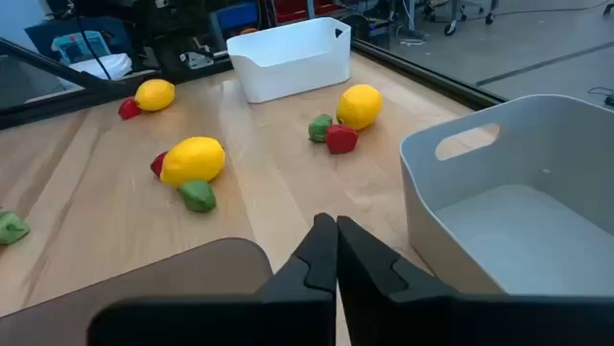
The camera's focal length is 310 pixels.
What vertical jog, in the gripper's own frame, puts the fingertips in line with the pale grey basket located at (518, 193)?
50 millimeters down.
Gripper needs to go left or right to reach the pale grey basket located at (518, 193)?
Right.
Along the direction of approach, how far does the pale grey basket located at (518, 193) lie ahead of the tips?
140 millimeters.
